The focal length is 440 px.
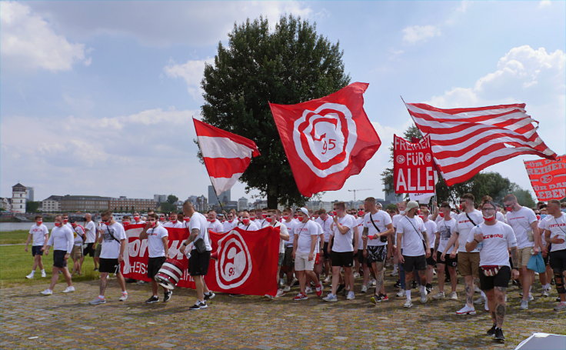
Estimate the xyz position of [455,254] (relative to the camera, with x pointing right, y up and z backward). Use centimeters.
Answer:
(361, -166, -913)

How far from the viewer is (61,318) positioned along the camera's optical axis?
862cm

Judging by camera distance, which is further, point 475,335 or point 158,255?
point 158,255

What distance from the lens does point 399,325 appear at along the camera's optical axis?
301 inches

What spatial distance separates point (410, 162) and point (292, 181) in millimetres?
15186

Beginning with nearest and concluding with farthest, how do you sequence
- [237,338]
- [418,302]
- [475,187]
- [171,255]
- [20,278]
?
[237,338] → [418,302] → [171,255] → [20,278] → [475,187]

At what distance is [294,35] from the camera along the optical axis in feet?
93.7

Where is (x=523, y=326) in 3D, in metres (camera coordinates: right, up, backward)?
(4.11, -2.59, -7.46)

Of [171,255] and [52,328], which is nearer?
[52,328]

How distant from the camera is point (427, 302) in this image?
970 cm

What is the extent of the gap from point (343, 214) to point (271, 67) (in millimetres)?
17324

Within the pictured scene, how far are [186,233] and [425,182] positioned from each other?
683 centimetres

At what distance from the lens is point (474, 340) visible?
6.62 metres

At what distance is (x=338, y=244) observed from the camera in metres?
10.4

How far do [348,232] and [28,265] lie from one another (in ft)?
52.0

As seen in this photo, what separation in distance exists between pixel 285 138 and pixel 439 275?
4.82 m

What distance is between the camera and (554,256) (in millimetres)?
9148

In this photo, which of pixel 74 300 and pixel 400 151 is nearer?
pixel 74 300

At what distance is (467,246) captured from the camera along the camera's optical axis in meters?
7.59

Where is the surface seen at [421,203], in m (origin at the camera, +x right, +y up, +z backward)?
(4.64, -0.96, -14.67)

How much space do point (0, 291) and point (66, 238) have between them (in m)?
2.26

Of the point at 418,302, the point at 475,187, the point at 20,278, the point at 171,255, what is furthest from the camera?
the point at 475,187

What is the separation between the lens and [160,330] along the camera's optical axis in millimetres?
7555
